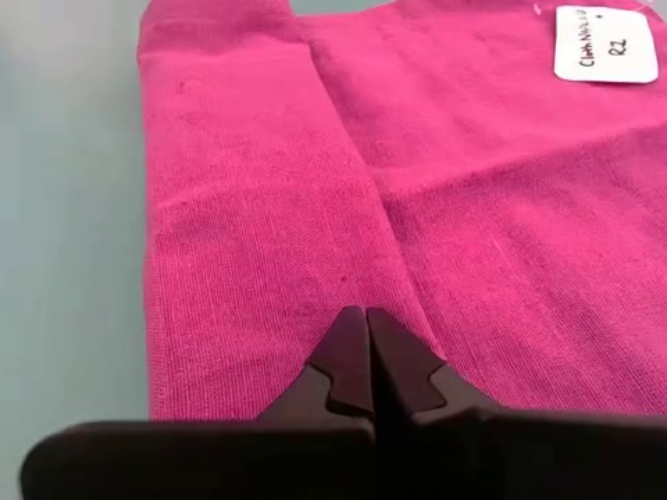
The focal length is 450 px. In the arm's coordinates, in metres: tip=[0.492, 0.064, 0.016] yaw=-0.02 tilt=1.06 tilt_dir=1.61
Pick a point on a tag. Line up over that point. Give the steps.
Tag: at (606, 53)
Where the gripper would land: (358, 375)
Offset right in the picture: about 0.130 m
Offset up in the picture: about 0.159 m
Picture right, in the arm's axes = (cos(yaw), sin(yaw)) = (cos(-0.02), sin(-0.02)) = (1.000, -0.020)
Picture up, in the arm's axes = (-sin(yaw), cos(yaw)) = (0.020, 1.000)
Move = offset right * picture right + offset up * picture up = 0.130 * (1.000, -0.020) + 0.159 * (0.020, 1.000) = (0.133, 0.156) m
Goal = tip + move = (0.492, 0.064) + (0.133, 0.156) = (0.625, 0.220) m
Length of the move = sqrt(0.133^2 + 0.156^2) = 0.205 m
Already lined up (within 0.02 m)? 0.205 >= 0.02, so no
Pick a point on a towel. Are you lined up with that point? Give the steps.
Towel: at (389, 172)
Where the gripper would land: (358, 375)
Offset right in the picture: about 0.016 m
Offset up in the picture: about 0.079 m
Picture right, in the arm's axes = (cos(yaw), sin(yaw)) = (cos(-0.02), sin(-0.02)) = (1.000, -0.020)
Picture up, in the arm's axes = (-sin(yaw), cos(yaw)) = (0.020, 1.000)
Move = offset right * picture right + offset up * picture up = 0.016 * (1.000, -0.020) + 0.079 * (0.020, 1.000) = (0.018, 0.079) m
Goal = tip + move = (0.492, 0.064) + (0.018, 0.079) = (0.510, 0.143) m
Length of the move = sqrt(0.018^2 + 0.079^2) = 0.081 m
Lined up (within 0.02 m)? 0.081 >= 0.02, so no
